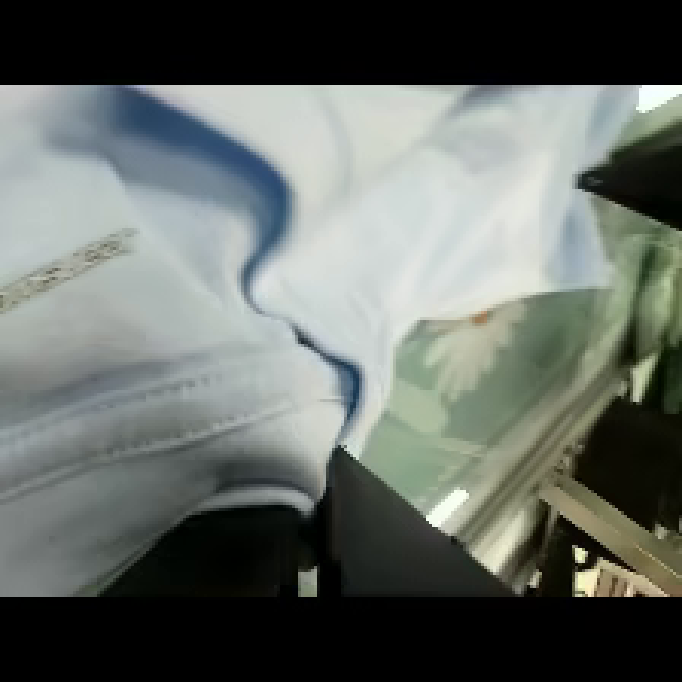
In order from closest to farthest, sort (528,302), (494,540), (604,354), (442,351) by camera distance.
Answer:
(442,351) → (528,302) → (494,540) → (604,354)

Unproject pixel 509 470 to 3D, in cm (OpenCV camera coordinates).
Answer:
(13.5, 8.3, 51.5)

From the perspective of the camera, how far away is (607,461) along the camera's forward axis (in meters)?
0.588

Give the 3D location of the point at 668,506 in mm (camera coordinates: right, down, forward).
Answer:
(271, 119, 564)

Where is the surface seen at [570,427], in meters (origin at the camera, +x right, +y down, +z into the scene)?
(0.202, 0.060, 0.584)

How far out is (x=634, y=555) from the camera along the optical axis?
491 millimetres

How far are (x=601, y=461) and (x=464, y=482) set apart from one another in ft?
0.644

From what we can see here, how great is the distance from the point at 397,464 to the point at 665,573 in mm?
231

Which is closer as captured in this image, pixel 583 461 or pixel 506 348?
pixel 506 348

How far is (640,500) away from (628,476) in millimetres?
22

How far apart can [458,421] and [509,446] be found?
0.353 feet

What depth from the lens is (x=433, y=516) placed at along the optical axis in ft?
1.406

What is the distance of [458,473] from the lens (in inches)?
17.12

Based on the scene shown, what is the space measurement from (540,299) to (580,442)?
19.5 centimetres

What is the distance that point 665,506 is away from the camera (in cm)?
56.3

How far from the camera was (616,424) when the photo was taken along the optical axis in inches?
23.99

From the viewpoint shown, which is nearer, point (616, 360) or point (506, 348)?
point (506, 348)

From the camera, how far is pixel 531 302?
1.403 feet

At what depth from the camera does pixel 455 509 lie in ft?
1.487

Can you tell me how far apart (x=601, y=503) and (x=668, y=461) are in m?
0.092

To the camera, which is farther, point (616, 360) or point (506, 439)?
point (616, 360)

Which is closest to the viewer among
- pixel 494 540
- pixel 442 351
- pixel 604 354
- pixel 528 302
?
pixel 442 351

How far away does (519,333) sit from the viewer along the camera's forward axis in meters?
0.432
